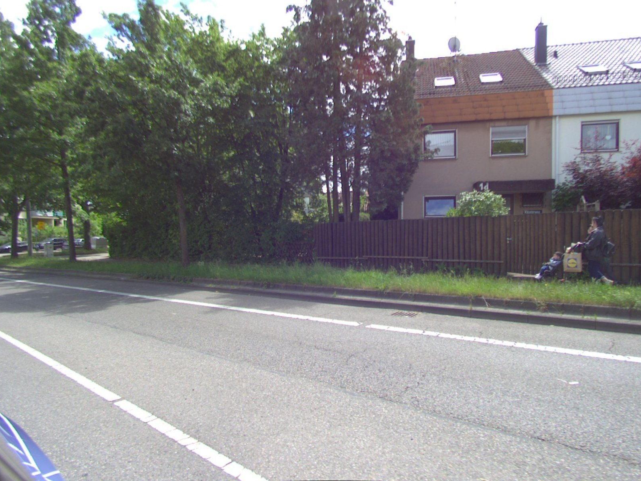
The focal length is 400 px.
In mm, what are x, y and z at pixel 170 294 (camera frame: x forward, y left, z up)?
(12356, 4544, -1576)

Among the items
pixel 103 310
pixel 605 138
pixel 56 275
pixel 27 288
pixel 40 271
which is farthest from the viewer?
pixel 40 271

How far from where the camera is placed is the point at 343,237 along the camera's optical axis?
14.6 m

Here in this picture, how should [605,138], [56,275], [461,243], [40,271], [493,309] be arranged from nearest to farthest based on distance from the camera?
[493,309] → [461,243] → [605,138] → [56,275] → [40,271]

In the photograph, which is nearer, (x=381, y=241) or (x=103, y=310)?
(x=103, y=310)

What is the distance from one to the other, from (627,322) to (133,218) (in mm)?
28211

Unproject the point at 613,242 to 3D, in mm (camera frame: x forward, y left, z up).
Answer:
(8098, -6114, -37)

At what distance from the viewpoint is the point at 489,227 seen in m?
11.1

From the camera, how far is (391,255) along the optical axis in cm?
1322

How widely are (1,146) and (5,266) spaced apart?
994 centimetres

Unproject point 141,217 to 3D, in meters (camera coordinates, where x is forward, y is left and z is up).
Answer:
(27.64, 12.16, 1.51)

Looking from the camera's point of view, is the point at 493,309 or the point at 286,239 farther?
the point at 286,239

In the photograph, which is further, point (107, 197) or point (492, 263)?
point (107, 197)

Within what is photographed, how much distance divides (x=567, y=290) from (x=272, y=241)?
1272 centimetres

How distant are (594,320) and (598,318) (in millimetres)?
66

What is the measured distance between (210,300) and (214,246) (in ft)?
42.1

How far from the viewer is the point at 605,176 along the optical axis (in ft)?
41.7

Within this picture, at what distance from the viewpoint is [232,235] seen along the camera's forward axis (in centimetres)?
1856

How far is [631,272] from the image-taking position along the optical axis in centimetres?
899

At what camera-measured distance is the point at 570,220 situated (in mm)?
9824

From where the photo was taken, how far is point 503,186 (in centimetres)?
1488

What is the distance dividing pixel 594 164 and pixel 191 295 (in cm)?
1557

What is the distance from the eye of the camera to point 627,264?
902cm
